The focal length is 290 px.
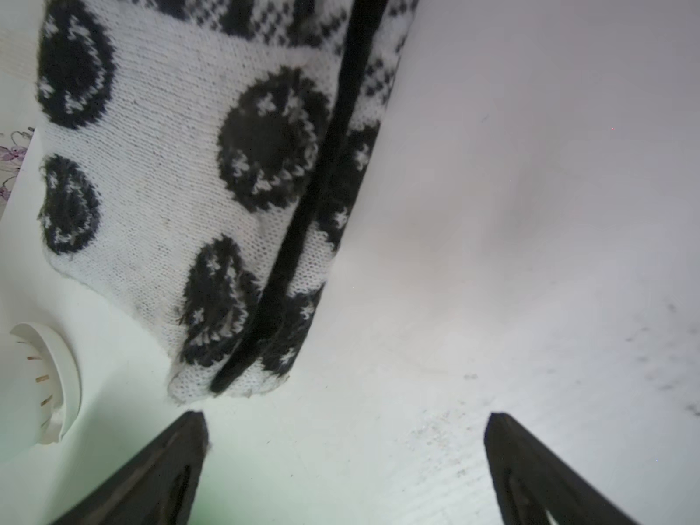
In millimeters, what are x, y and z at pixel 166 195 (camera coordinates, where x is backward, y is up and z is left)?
(-157, 34, 101)

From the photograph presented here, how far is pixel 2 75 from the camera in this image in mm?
270

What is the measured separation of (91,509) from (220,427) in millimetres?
173

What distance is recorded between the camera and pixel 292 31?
0.403 feet

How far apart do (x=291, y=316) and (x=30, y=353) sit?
0.952 ft

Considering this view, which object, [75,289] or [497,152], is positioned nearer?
[497,152]

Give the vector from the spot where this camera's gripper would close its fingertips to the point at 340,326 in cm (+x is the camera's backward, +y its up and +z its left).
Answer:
(-8.4, 1.4, 0.3)

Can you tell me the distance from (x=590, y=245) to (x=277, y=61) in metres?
0.16

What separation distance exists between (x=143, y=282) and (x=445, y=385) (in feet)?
0.60

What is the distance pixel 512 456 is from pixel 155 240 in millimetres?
186

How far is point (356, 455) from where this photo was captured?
0.592 ft

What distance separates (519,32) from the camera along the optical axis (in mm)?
139

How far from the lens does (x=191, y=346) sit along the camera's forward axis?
5.48 inches

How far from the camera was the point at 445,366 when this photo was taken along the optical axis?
160 millimetres

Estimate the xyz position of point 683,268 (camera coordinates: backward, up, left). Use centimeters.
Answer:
(-12.7, -0.2, -13.7)

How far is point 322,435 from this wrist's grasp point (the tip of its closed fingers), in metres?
0.11

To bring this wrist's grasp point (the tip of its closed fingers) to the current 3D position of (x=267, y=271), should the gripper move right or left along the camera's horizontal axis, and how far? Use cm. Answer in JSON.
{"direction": "left", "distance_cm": 3.6}

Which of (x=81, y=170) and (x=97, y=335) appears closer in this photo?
(x=81, y=170)

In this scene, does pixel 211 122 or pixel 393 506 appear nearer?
pixel 211 122

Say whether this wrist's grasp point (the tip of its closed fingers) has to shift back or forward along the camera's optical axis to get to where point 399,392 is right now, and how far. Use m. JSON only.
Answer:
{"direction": "forward", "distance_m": 0.074}

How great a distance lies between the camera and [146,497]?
0.227 feet

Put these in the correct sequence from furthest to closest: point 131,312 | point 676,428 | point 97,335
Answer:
point 97,335 → point 131,312 → point 676,428

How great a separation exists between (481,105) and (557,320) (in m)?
0.10

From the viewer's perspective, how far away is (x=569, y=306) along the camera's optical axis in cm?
14.0

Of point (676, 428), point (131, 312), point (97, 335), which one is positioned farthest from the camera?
point (97, 335)

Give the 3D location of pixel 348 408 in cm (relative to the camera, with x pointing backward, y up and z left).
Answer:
(-18.0, -8.3, 0.1)

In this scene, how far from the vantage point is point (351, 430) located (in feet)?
0.59
